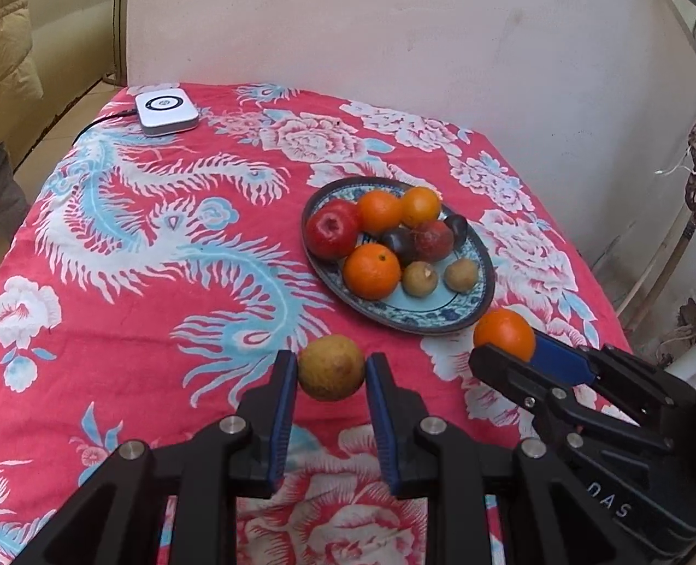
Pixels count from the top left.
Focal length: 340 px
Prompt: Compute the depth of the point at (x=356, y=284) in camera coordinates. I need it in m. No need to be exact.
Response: 0.19 metres

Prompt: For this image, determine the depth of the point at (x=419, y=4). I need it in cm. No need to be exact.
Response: 31 centimetres

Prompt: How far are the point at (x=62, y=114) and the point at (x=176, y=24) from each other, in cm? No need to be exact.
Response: 169 centimetres

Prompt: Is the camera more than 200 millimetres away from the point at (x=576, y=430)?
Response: No

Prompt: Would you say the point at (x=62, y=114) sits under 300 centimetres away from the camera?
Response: Yes

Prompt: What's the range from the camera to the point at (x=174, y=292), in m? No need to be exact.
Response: 0.17 metres

